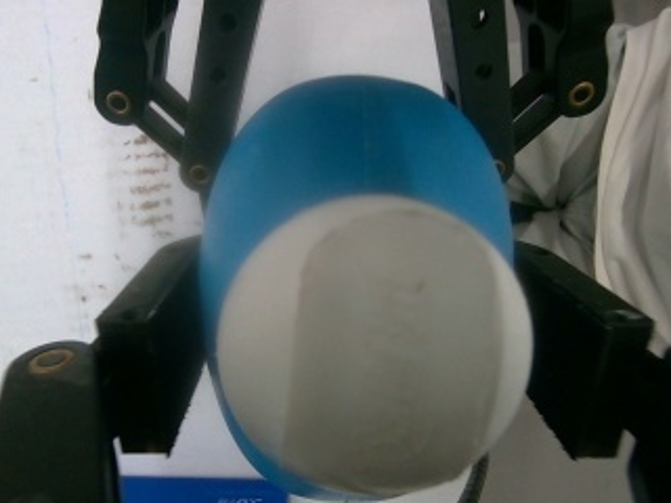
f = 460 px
Pixel 137,311 and pixel 258,68: which one is nearer to the camera?
Pixel 137,311.
Quick one: depth of pixel 7,227, in inches?
About 12.2 inches.
How distant is pixel 311,63 from pixel 395,76, in inches?
About 2.2 inches.
